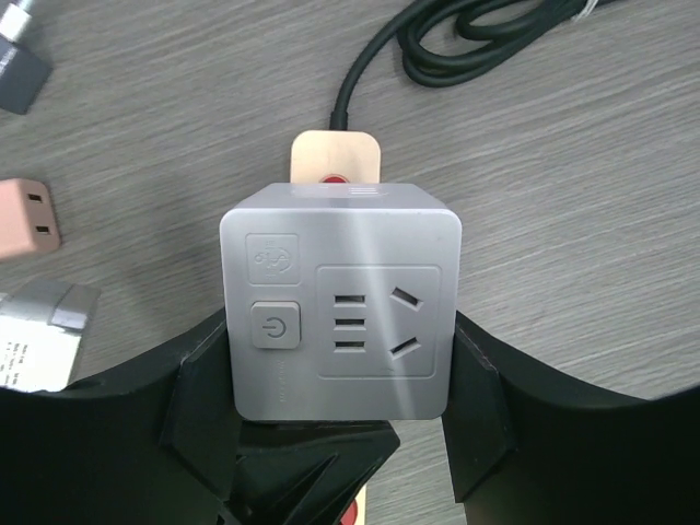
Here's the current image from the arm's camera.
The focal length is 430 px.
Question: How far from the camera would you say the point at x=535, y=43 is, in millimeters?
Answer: Its depth is about 240 mm.

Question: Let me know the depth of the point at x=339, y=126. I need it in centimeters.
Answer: Approximately 23.7 cm.

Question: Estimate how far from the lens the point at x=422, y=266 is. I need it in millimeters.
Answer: It's 106 mm away.

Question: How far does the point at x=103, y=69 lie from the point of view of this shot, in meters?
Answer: 0.243 m.

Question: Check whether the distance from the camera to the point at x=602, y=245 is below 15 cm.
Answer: No

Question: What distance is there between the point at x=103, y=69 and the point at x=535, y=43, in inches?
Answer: ~9.7 in

